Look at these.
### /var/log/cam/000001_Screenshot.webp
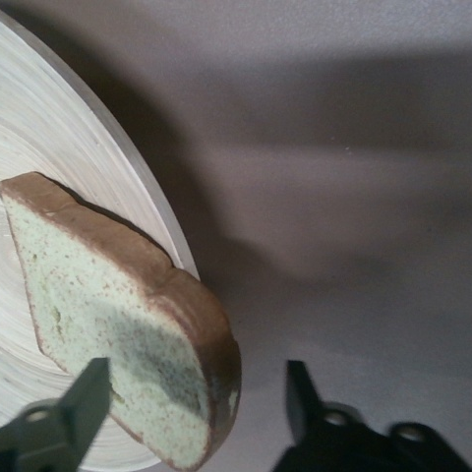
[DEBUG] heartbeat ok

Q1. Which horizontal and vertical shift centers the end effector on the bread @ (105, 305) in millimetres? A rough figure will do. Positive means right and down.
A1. (-39, -32)

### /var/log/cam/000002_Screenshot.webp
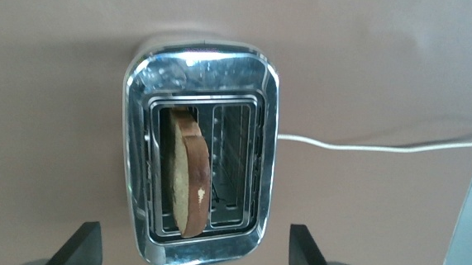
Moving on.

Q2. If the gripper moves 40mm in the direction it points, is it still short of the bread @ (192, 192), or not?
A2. Yes

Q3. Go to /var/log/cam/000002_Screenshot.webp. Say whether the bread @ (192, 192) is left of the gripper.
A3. Yes

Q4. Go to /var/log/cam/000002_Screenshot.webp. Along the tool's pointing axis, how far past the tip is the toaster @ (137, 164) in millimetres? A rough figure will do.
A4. 145

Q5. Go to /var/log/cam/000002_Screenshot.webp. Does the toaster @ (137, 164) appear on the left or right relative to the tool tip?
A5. left

